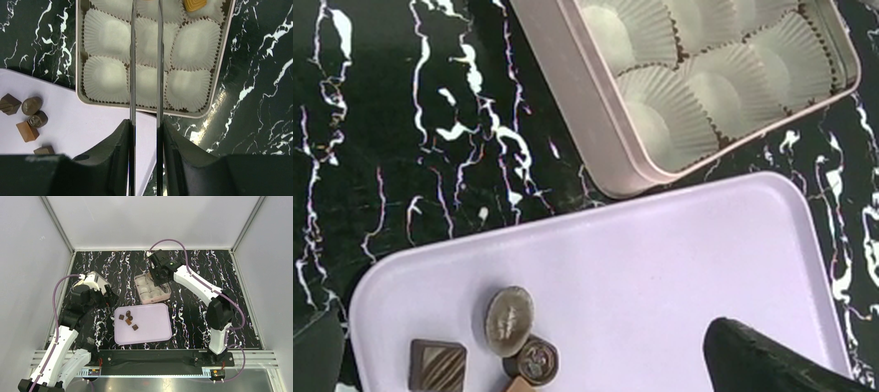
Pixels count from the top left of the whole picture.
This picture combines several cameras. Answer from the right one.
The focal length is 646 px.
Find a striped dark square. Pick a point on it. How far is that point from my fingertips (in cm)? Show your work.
Where the fingertips would meet: at (523, 332), depth ≈ 14.9 cm
Striped dark square: at (437, 366), depth ≈ 31.9 cm
Forward = object depth − fingertip depth = 31.9 − 14.9 = 17.0 cm
Right of the fingertips ≈ -4.5 cm
Down from the fingertips ≈ 3.9 cm
Total distance = √(forward² + right² + down²) = √(17.0² + (-4.5)² + 3.9²) = 18.0 cm
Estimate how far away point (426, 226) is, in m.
0.343
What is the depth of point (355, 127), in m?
0.336
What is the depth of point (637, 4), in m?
0.384
